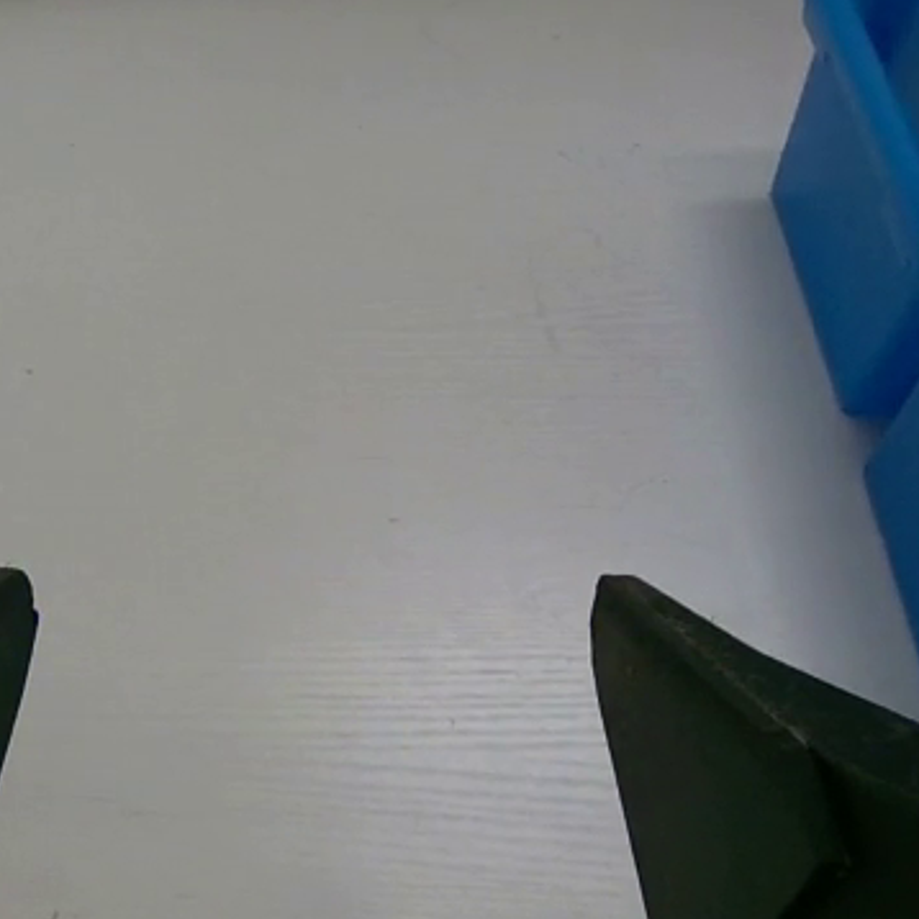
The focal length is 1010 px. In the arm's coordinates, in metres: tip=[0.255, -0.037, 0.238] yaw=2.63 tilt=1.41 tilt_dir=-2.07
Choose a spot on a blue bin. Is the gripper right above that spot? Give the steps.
Blue bin: pixel (912, 29)
Going straight down, the gripper lands at: (372, 864)
Gap right in the image ≈ 0.223 m
Gap up in the image ≈ 0.298 m
Image right, in the arm's axes = (cos(yaw), sin(yaw)) = (cos(2.63), sin(2.63)) = (-0.872, 0.490)
Image up, in the arm's axes = (-sin(yaw), cos(yaw)) = (-0.490, -0.872)
Move = gap right × image right + gap up × image up = 0.223 × (-0.872, 0.490) + 0.298 × (-0.490, -0.872) = (-0.340, -0.151) m
Target = tip + move = (0.255, -0.037) + (-0.340, -0.151) = (-0.085, -0.188) m
Length of the move = √((-0.340)² + (-0.151)²) = 0.372 m
Lined up (within 0.02 m)? 0.372 ≥ 0.02, so no
